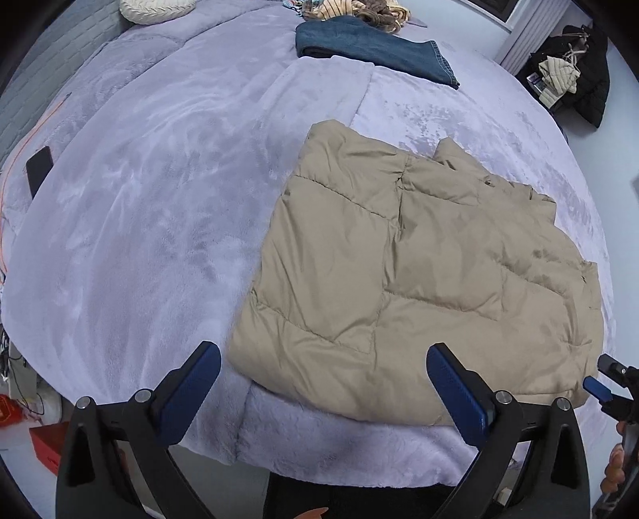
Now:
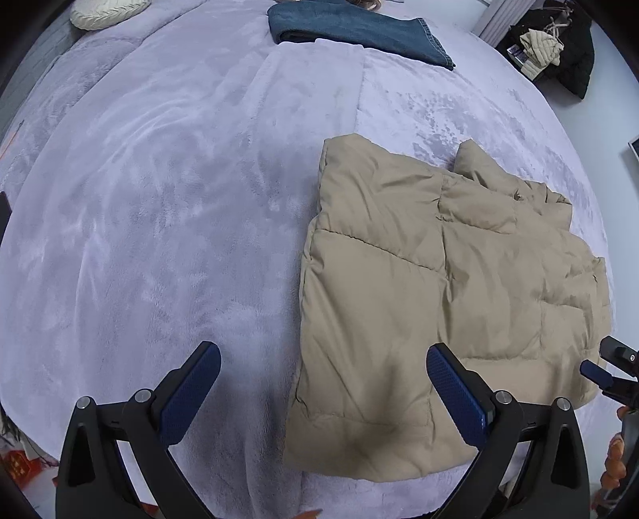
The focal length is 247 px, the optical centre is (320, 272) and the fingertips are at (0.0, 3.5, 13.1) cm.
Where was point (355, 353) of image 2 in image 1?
[303, 260]
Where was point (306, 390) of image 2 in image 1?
[259, 281]
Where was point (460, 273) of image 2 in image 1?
[409, 223]
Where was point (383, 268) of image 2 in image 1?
[336, 206]
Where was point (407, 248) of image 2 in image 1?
[360, 197]
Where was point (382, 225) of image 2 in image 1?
[341, 177]
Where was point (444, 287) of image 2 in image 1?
[394, 233]
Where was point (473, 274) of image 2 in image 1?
[422, 224]
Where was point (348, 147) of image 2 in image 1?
[325, 127]
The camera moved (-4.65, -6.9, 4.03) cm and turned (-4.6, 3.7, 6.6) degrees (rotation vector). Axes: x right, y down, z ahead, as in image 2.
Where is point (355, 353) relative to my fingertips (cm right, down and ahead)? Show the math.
Same point in image 1: (303, 260)
Lens distortion: small
With the camera's turn undone = (303, 260) rotated by (4.6, -3.7, -6.6) degrees = (284, 243)
Parallax in y = 243 − 353 = -110 px
Pixels from centre = 243 − 272 = -29 px
Depth = (focal length × move down − pixels from centre × move ahead) ÷ parallax = (247 × (-6.9) − (-29) × 4.03) ÷ (-110) = (-1704.3 − (-116.87)) ÷ (-110) = -1587.43 ÷ (-110) = 14.4 cm
Right of the camera ≈ 2.1 cm
Down from the camera ≈ 5.0 cm
From the fingertips = (right, down, depth) − fingertips = (2.1, 5.0, 14.4) − (0.0, 3.5, 13.1) = (2.1, 1.5, 1.3) cm
If I closed now, would that point be between the fingertips? maybe
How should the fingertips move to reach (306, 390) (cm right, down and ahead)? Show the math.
Same point in image 1: (259, 281)
Lens distortion: too large to triangulate
Estimated depth ≈ 13.7 cm
Right of the camera ≈ -0.8 cm
Down from the camera ≈ 7.1 cm
From the fingertips = (right, down, depth) − fingertips = (-0.8, 7.1, 13.7) − (0.0, 3.5, 13.1) = (-0.8, 3.6, 0.6) cm
If I closed now, would that point be between the fingertips? no
